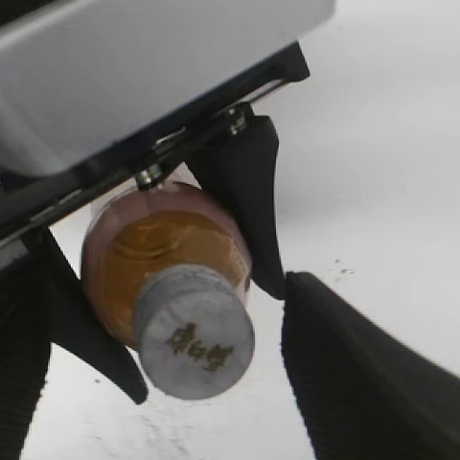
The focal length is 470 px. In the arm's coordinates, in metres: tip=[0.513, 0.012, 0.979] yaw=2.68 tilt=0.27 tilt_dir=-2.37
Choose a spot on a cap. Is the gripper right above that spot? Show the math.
Cap: at (195, 331)
Going straight down, the gripper lands at: (170, 310)
Offset right in the picture ≈ 0.005 m
Offset up in the picture ≈ -0.001 m
Picture right, in the arm's axes = (cos(yaw), sin(yaw)) = (cos(2.68), sin(2.68)) = (-0.895, 0.445)
Picture up, in the arm's axes = (-sin(yaw), cos(yaw)) = (-0.445, -0.895)
Move = offset right · picture right + offset up · picture up = 0.005 · (-0.895, 0.445) + (-0.001) · (-0.445, -0.895) = (-0.004, 0.003) m
Target = tip + move = (0.513, 0.012) + (-0.004, 0.003) = (0.509, 0.015) m
Distance to move = √((-0.004)² + 0.003²) = 0.005 m
Lined up (within 0.02 m)? 0.005 < 0.02, so yes
